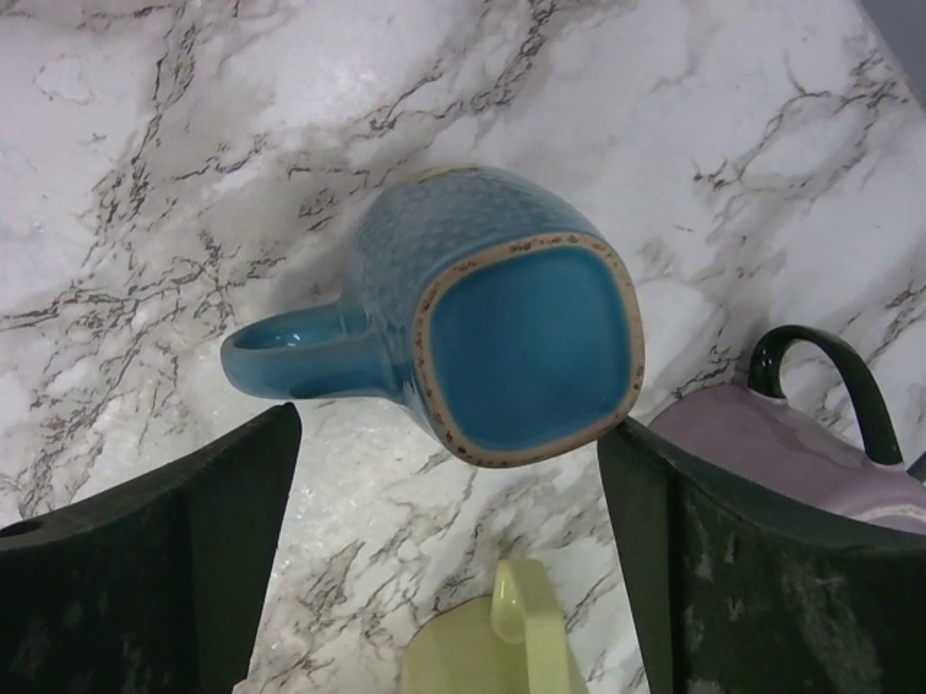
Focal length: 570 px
Operator: To give the purple mug at pixel x=783, y=441 more sideways clearance from the yellow mug at pixel x=486, y=658, which way should the purple mug at pixel x=783, y=441 be slid in the image, left or right?
[A] left
[B] right
Robot: [B]
Operator: If the photo were rotated 90 degrees clockwise, which would be further right: the purple mug at pixel x=783, y=441 or the blue mug at pixel x=492, y=333?
[A] the blue mug
[B] the purple mug
Robot: [A]
Operator: Which would a lidar pulse from the camera bounce back from later: the blue mug at pixel x=492, y=333 or the purple mug at pixel x=783, y=441?
[A] the purple mug
[B] the blue mug
Robot: [A]
Operator: With x counting up from the image's left edge, would assigning the purple mug at pixel x=783, y=441's x to the blue mug at pixel x=492, y=333 by mistake give an x that is too large or too small?
[A] too small
[B] too large
Robot: [B]
